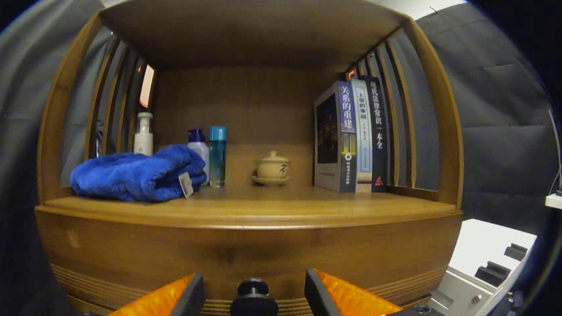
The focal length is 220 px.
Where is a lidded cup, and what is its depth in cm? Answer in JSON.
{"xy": [272, 168], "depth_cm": 47.9}
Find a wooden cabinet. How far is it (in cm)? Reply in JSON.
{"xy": [247, 254], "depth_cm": 19.2}
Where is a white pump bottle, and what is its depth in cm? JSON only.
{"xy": [143, 135], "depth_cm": 44.8}
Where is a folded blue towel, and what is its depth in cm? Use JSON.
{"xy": [137, 174], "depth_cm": 22.6}
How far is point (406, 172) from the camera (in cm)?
33.1
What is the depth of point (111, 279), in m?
0.19
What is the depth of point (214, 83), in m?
0.55
